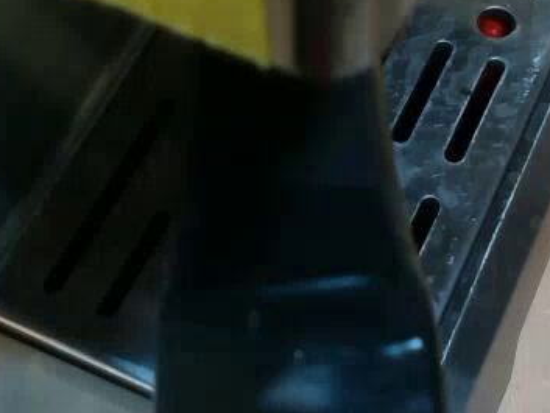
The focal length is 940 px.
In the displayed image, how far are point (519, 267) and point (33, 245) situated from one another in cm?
12.8

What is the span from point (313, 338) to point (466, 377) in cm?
15.3

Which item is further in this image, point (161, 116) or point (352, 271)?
point (161, 116)

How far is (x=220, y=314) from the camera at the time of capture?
0.297 feet

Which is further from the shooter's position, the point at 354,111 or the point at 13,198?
the point at 13,198

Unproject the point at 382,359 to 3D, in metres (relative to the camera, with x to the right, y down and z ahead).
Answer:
(0.010, 0.014, 0.085)

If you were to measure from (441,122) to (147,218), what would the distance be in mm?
86

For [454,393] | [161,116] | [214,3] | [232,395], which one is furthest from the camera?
[161,116]

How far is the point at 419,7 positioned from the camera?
288 millimetres

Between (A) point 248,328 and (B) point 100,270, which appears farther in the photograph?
(B) point 100,270

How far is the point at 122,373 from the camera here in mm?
231

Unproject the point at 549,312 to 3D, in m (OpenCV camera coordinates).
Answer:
(0.086, 0.034, 0.298)

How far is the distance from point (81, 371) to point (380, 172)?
0.152 metres

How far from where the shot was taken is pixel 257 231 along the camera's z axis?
96mm

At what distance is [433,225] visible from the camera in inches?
9.84

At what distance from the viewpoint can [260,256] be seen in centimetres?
9.4

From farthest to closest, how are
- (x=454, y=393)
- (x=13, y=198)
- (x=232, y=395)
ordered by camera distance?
(x=13, y=198) → (x=454, y=393) → (x=232, y=395)

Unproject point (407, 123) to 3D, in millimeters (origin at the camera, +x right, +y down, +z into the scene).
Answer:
(37, -23, 268)

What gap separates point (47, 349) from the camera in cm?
23.5

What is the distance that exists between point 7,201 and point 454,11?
0.140 m

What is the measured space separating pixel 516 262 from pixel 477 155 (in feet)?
0.106

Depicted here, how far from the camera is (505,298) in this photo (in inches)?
9.56

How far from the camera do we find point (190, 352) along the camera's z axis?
8.8 cm
